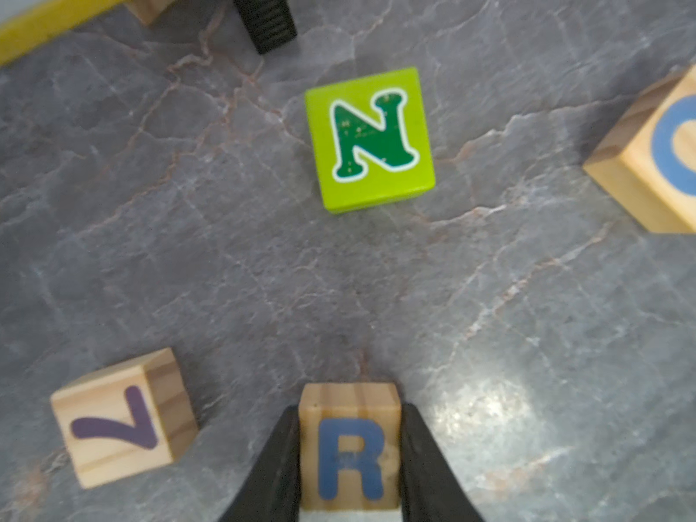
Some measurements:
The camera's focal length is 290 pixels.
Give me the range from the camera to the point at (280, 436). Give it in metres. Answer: Roughly 0.078m from the viewpoint.
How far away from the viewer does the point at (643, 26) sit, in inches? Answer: Looks like 3.5in.
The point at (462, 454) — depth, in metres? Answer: Depth: 0.098m.
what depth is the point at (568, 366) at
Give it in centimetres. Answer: About 9.6cm.
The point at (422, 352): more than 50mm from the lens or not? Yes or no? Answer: yes
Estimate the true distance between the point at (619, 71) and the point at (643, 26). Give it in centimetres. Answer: Around 1.3cm, point to point.
